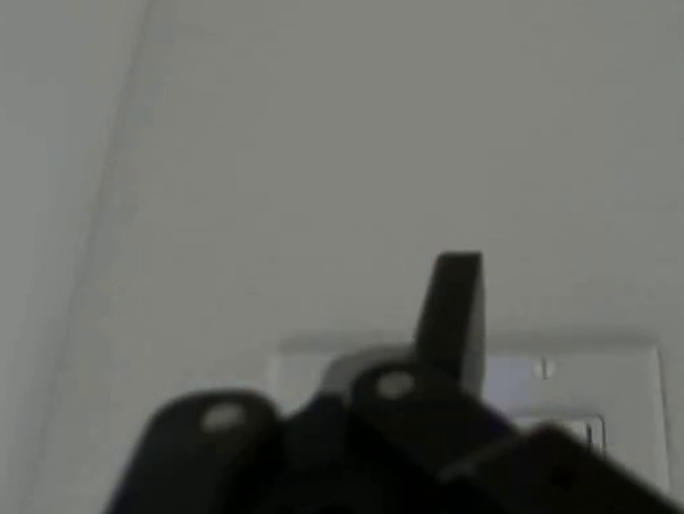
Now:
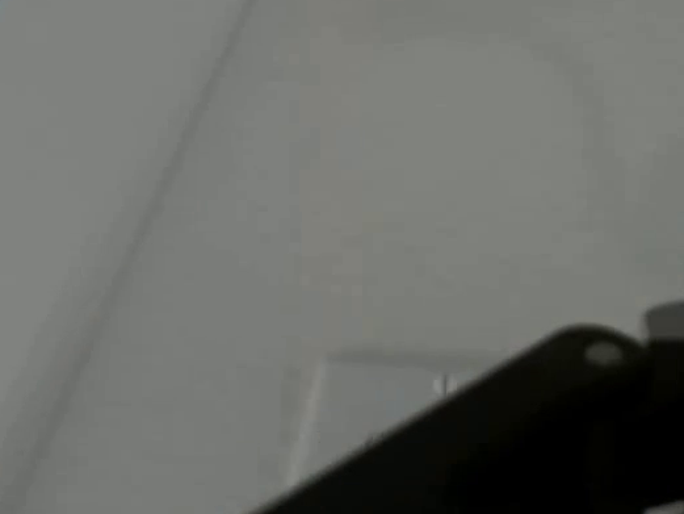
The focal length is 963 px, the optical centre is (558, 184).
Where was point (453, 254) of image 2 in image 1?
[385, 225]
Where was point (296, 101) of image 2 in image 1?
[223, 62]
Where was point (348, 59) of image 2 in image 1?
[270, 7]
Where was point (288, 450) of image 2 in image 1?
hidden
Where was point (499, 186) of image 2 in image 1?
[424, 146]
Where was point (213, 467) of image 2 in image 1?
hidden
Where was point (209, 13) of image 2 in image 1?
out of view
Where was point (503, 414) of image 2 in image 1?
on the gripper
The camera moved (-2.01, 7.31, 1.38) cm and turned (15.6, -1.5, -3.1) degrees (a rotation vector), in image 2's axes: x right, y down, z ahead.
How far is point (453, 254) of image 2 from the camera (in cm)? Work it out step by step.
In image 1: (385, 225)
Lens distortion: small
Corrected for the turn = (385, 225) rotated by (-15.6, 1.5, 3.1) degrees = (394, 487)
Shift in y = 487 - 254 = 233 px
Pixels from centre = 487 - 184 = 303 px
Depth = (focal length * move down - pixels from centre * move ahead) / shift = (963 * 7.31 - 303 * 1.38) / 233 = (7039.53 - 418.14) / 233 = 6621.39 / 233 = 28.4 cm
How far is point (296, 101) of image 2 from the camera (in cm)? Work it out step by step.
In image 1: (223, 62)
Lens distortion: small
Corrected for the turn = (223, 62) rotated by (-15.6, 1.5, 3.1) degrees = (251, 308)
Shift in y = 308 - 101 = 207 px
Pixels from centre = 308 - 184 = 124 px
Depth = (focal length * move down - pixels from centre * move ahead) / shift = (963 * 7.31 - 124 * 1.38) / 207 = (7039.53 - 171.12) / 207 = 6868.41 / 207 = 33.2 cm
